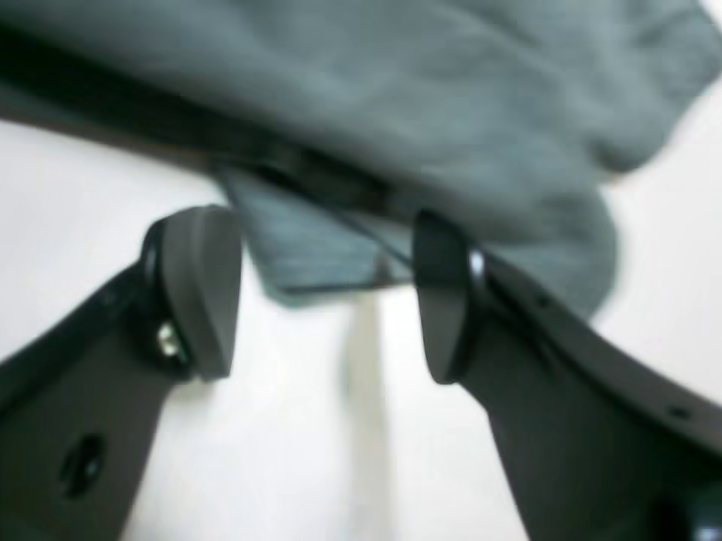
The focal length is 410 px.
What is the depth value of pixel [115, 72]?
around 0.119 m
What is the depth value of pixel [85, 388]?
around 0.062 m
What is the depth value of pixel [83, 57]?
around 0.113 m
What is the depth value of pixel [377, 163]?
around 0.145 m
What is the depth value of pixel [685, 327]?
around 0.214 m
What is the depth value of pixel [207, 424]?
around 0.137 m
